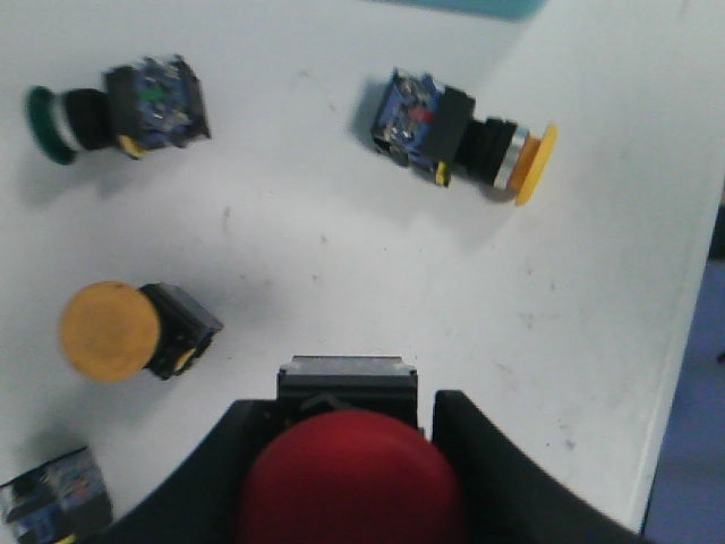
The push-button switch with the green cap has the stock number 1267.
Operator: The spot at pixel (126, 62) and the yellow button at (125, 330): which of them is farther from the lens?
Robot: The spot at pixel (126, 62)
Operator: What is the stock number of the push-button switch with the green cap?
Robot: Its stock number is 1267.
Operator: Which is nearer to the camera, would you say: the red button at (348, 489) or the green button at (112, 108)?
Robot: The red button
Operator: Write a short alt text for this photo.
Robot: Several push-button switches with coloured caps lie on a white surface in front of a robot gripper.
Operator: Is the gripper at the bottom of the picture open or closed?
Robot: The gripper looks closed around the switch with the red cap.
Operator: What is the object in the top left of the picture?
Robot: A green push-button switch
